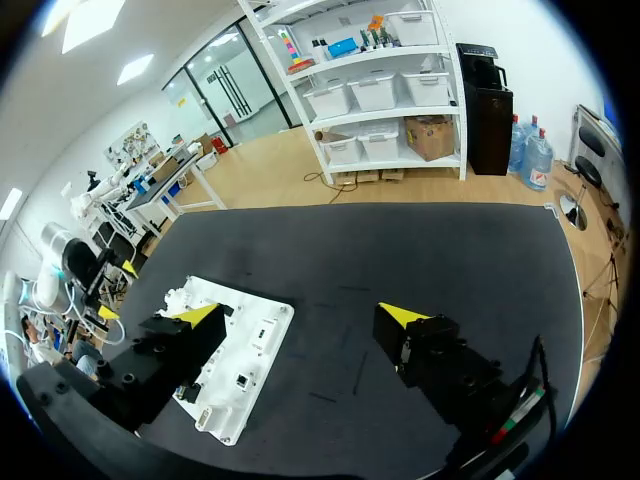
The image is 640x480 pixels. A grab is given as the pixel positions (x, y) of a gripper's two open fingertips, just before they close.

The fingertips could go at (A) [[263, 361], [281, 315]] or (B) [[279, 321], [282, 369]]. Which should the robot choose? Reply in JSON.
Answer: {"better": "A", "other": "slips"}

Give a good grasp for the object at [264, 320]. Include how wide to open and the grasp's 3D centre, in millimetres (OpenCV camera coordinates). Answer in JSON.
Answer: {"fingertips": [[257, 364], [276, 310]], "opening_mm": 88, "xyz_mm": [-60, 148, 276]}

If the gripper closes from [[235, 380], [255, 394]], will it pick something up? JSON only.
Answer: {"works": true}

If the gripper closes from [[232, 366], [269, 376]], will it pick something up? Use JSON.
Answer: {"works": false, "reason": "slips"}

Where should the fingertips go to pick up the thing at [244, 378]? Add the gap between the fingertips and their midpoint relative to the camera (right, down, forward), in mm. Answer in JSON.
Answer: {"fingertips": [[245, 398], [249, 368]], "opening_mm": 48, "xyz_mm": [-86, 209, 233]}

